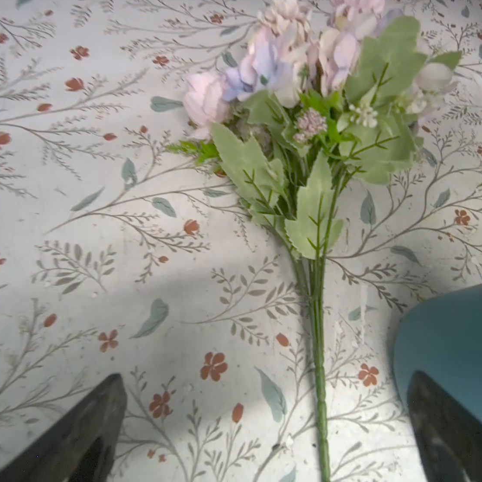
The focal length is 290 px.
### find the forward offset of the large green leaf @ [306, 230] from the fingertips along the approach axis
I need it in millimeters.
about 108 mm

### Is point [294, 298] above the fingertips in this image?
yes

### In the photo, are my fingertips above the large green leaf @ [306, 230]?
no

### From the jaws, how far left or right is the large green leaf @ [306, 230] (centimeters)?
right 2.9 cm

